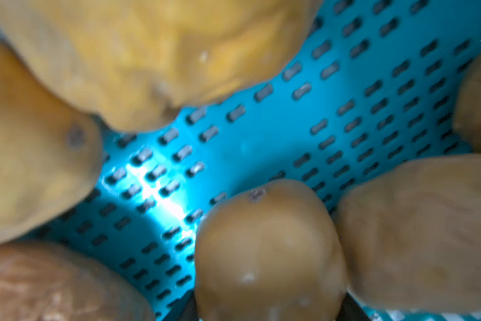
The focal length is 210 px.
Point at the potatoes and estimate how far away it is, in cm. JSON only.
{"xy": [271, 268], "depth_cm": 7.0}
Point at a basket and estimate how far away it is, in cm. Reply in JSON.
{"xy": [163, 192], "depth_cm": 10.0}
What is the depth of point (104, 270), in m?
0.10
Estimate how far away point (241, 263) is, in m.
0.07
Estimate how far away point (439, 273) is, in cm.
7.5
